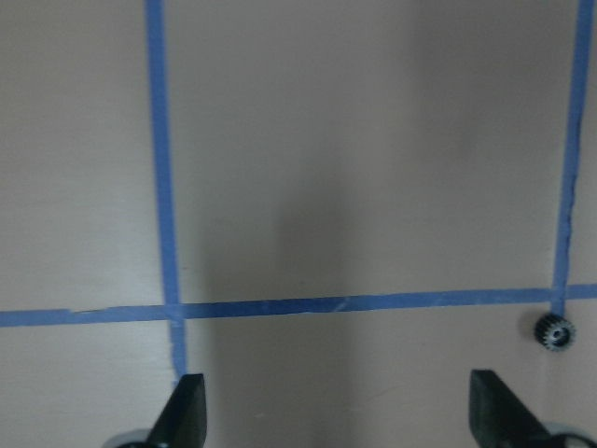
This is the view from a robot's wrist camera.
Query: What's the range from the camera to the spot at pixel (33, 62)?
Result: Maybe 24.2cm.
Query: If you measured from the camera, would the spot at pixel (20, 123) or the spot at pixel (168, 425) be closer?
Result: That would be the spot at pixel (168, 425).
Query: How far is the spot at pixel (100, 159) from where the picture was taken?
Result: The spot at pixel (100, 159) sits about 25.2cm away.
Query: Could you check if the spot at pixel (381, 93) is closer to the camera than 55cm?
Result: yes
